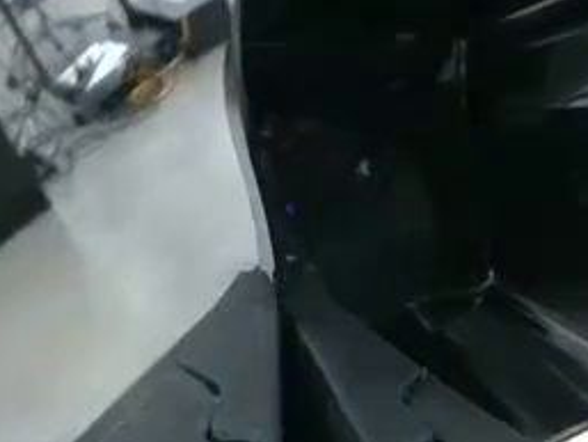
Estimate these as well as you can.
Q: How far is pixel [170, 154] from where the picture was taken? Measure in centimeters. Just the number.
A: 266.7
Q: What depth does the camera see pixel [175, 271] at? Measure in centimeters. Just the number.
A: 216.4
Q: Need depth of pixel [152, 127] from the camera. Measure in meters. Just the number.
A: 2.887
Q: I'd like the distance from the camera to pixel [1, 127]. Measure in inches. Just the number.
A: 95.1
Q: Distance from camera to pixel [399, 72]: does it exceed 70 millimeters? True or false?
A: true
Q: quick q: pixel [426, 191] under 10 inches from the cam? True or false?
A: true
